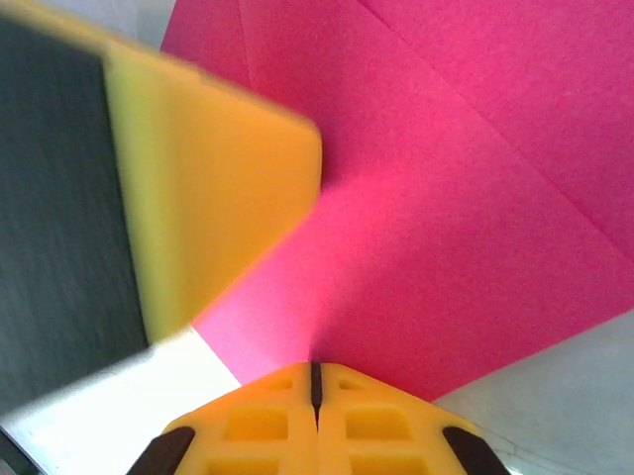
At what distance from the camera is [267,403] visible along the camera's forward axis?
2.79 inches

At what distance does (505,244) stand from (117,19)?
95mm

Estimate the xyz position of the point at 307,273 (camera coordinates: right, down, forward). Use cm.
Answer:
(-0.1, 0.7, 8.3)

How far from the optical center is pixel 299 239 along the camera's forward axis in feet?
0.267

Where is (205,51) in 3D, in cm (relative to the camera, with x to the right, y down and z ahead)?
(-2.2, -3.8, 7.8)

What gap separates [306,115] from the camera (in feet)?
0.233

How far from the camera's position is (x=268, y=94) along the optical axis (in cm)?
7.4

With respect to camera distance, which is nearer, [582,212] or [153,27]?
[582,212]

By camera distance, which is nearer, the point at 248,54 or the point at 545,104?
the point at 545,104

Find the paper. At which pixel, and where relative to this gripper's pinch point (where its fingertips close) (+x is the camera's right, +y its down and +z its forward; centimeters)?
[446, 218], offset (2.1, -3.8, -2.9)

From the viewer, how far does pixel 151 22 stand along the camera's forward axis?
83mm

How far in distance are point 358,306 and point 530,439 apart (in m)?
0.039

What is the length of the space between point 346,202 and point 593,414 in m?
0.053

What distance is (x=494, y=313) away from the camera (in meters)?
0.065

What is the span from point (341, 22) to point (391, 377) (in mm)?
68

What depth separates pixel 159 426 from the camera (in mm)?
146

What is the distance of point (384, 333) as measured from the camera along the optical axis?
0.256ft
